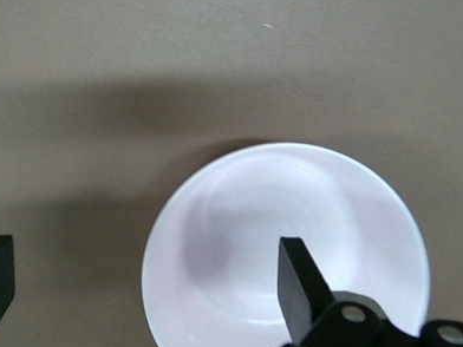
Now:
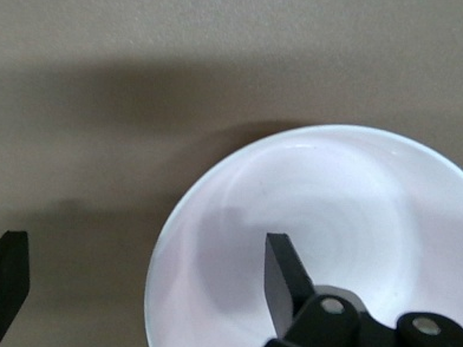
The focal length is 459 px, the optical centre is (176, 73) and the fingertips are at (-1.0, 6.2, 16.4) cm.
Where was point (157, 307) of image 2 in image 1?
[152, 288]
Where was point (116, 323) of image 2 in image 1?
[116, 300]
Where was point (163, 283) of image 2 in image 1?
[156, 269]
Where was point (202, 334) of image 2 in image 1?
[186, 309]
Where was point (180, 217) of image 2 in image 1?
[169, 212]
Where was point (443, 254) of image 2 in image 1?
[376, 248]
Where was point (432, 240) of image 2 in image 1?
[370, 239]
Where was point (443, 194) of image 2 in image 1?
[378, 203]
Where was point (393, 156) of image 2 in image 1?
[341, 171]
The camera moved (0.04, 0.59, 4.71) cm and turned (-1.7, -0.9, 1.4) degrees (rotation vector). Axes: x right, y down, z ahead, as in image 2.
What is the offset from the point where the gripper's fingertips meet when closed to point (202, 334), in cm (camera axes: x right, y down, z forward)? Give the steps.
Match in image 1: (186, 309)
Lens distortion: small
Without the rotation = (186, 309) rotated by (1.7, 0.9, -1.4) degrees = (199, 292)
Disparity in y = 292 − 334 = -42 px
Pixels from centre = 292 − 73 = 219 px
Depth = (focal length × move down − pixels from centre × move ahead) ÷ disparity = (459 × 0.59 − 219 × 4.71) ÷ (-42) = (270.81 − 1031.49) ÷ (-42) = -760.68 ÷ (-42) = 18.1 cm
Right of the camera = (x − centre x) × depth ÷ focal length = (202 − 176) × 18.1 ÷ 459 = 1.0 cm
Down from the camera = (y − centre y) × depth ÷ focal length = (334 − 73) × 18.1 ÷ 459 = 10.3 cm
From the fingertips = (right, down, depth) − fingertips = (1.0, 10.3, 18.1) − (-1.0, 6.2, 16.4) = (2.0, 4.1, 1.7) cm
Between the fingers? no
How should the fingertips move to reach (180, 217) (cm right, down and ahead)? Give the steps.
Match in image 1: (169, 212)
Lens distortion: small
Without the rotation = (169, 212) rotated by (1.7, 0.9, -1.4) degrees = (179, 197)
Disparity in y = 197 − 217 = -20 px
Pixels from centre = 197 − 73 = 124 px
Depth = (focal length × move down − pixels from centre × move ahead) ÷ disparity = (459 × 0.59 − 124 × 4.71) ÷ (-20) = (270.81 − 584.04) ÷ (-20) = -313.23 ÷ (-20) = 15.7 cm
Right of the camera = (x − centre x) × depth ÷ focal length = (180 − 176) × 15.7 ÷ 459 = 0.1 cm
Down from the camera = (y − centre y) × depth ÷ focal length = (217 − 73) × 15.7 ÷ 459 = 4.9 cm
From the fingertips = (right, down, depth) − fingertips = (0.1, 4.9, 15.7) − (-1.0, 6.2, 16.4) = (1.1, -1.3, -0.7) cm
Between the fingers? maybe
